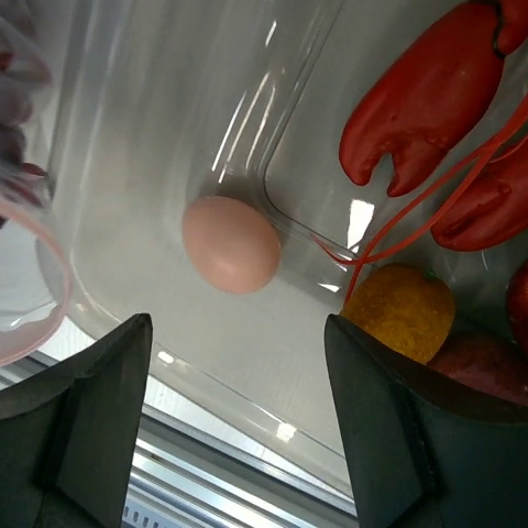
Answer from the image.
[request] A graduated filter darkens the photo progressively toward its top edge. Which of the red lobster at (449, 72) or the pink egg at (231, 242) gets darkened more?
[reply] The red lobster
[request] Suppose the pink egg at (231, 242) is rotated so it points at the red lobster. Does it then point right or left in the camera's view?
[reply] Right
[request] In the camera view, which side of the red lobster, left or right, faces away from the gripper?
[reply] Right
